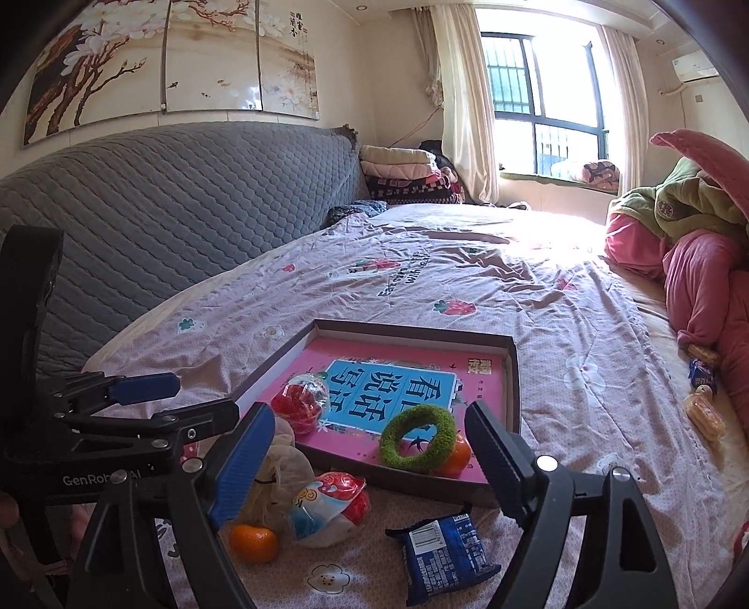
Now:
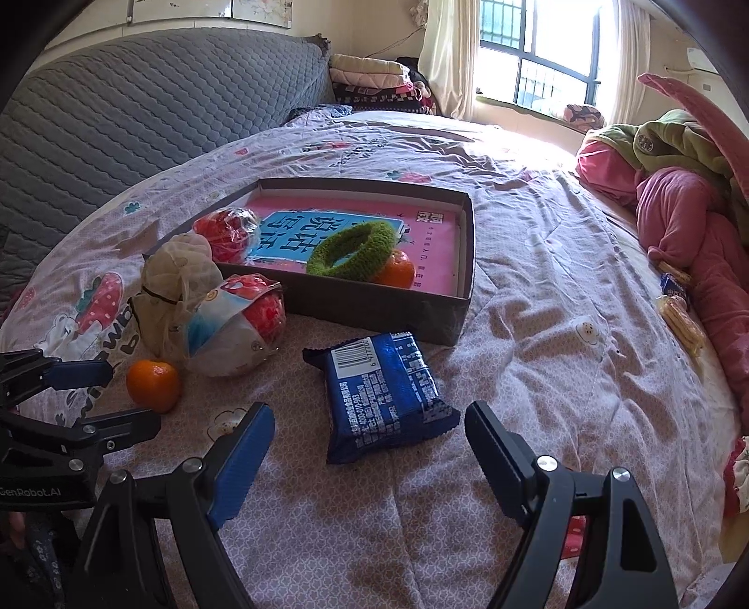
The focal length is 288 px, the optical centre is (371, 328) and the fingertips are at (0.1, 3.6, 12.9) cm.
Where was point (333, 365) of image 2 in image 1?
[411, 544]
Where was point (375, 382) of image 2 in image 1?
[442, 555]
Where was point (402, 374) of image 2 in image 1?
[461, 549]
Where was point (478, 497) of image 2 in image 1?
out of view
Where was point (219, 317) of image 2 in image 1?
[322, 517]
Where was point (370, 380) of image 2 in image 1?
[438, 554]
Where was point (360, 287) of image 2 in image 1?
[429, 479]
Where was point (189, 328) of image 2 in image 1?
[294, 519]
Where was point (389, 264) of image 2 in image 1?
[451, 455]
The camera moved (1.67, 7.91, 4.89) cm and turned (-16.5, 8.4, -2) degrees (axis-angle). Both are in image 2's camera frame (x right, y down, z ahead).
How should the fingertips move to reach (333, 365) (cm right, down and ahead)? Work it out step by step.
In image 1: (411, 544)
Lens distortion: too large to triangulate
Estimated depth ≈ 14.2 cm
Right of the camera = (x - centre x) × depth / focal length = (333 - 371) × 14.2 / 288 = -1.9 cm
Down from the camera = (y - centre y) × depth / focal length = (365 - 328) × 14.2 / 288 = 1.8 cm
From the fingertips = (right, down, depth) - fingertips = (-1.9, 1.8, 14.2) - (0.1, 3.6, 12.9) = (-2.0, -1.8, 1.3) cm
Between the fingers? no
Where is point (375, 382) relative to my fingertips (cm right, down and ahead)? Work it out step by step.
In image 1: (442, 555)
Lens distortion: too large to triangulate
Estimated depth ≈ 13.6 cm
Right of the camera = (x - centre x) × depth / focal length = (375 - 371) × 13.6 / 288 = 0.2 cm
Down from the camera = (y - centre y) × depth / focal length = (382 - 328) × 13.6 / 288 = 2.5 cm
From the fingertips = (right, down, depth) - fingertips = (0.2, 2.5, 13.6) - (0.1, 3.6, 12.9) = (0.1, -1.1, 0.7) cm
Between the fingers? maybe
